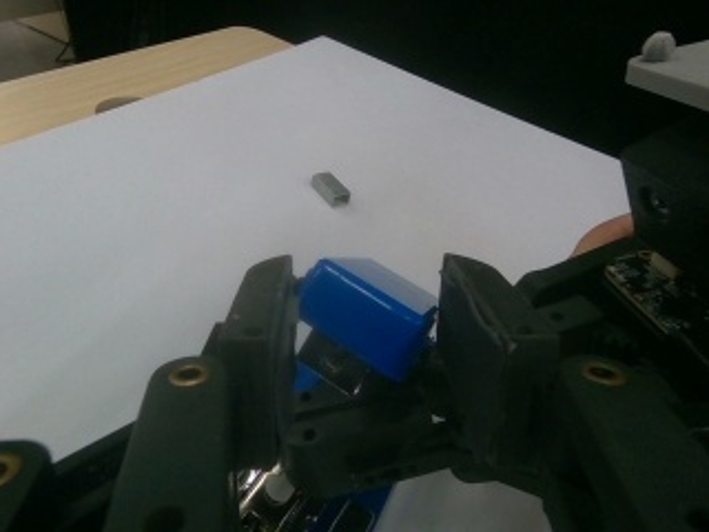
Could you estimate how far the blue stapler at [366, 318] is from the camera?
3.8 in

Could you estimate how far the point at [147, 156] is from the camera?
10.9 in

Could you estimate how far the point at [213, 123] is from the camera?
12.8 in

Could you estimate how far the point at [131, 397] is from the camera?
6.6 in

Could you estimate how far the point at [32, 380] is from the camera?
6.4 in

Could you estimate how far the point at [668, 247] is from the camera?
4.7 in

